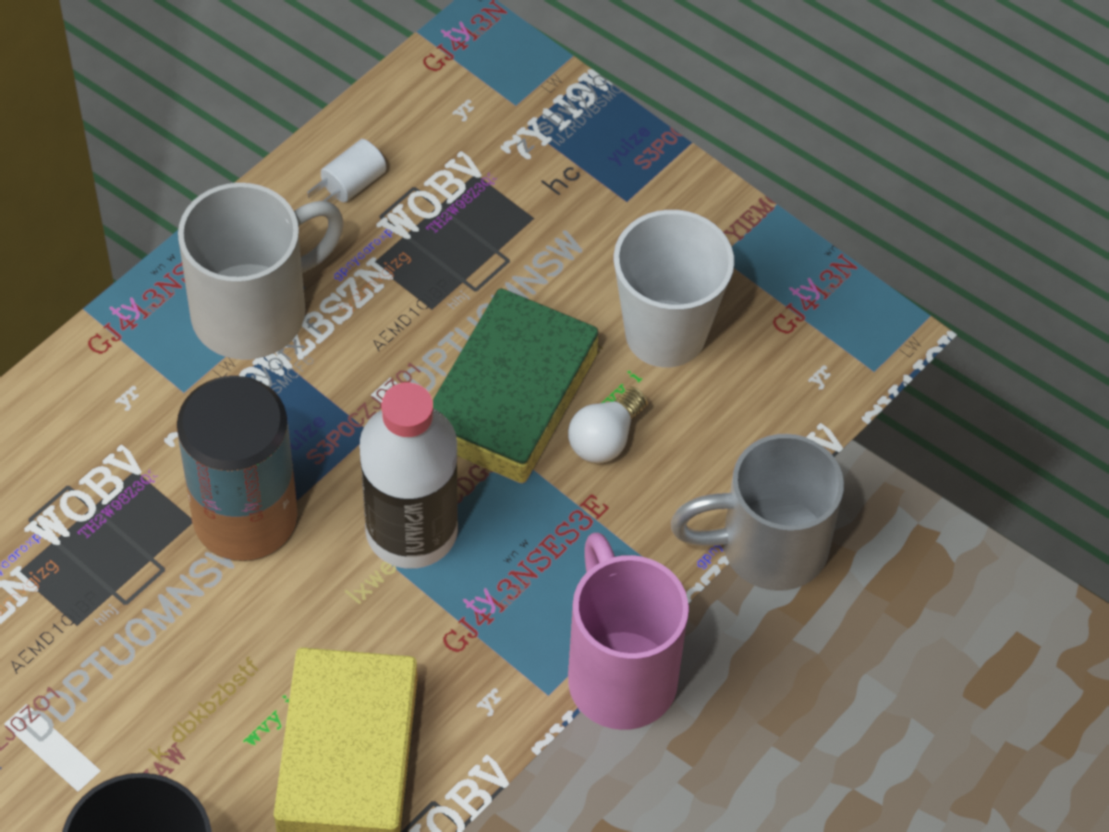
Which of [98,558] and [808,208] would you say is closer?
[98,558]

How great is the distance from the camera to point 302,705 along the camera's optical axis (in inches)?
66.93

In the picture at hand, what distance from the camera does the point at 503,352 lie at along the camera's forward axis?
183.6cm

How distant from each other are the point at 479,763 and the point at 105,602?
0.841 feet

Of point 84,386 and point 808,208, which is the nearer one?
point 84,386

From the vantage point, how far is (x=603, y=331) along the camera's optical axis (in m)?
1.883

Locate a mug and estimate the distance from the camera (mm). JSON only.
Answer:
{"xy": [247, 247], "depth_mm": 1881}

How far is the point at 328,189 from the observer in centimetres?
193.3

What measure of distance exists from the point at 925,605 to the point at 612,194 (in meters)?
0.366

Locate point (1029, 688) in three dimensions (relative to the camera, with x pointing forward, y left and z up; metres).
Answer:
(1.756, -0.293, -0.168)

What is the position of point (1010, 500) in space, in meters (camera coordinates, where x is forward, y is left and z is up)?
(2.571, -0.411, -0.076)

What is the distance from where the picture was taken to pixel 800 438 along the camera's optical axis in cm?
175.2

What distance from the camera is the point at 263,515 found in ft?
5.714

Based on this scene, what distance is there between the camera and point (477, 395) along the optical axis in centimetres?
181.9

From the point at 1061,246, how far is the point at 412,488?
3.876ft

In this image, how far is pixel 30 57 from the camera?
2.162 m

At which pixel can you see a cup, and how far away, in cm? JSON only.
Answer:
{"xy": [671, 275], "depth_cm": 187.3}

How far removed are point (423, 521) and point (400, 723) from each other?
0.126m

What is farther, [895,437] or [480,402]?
[895,437]
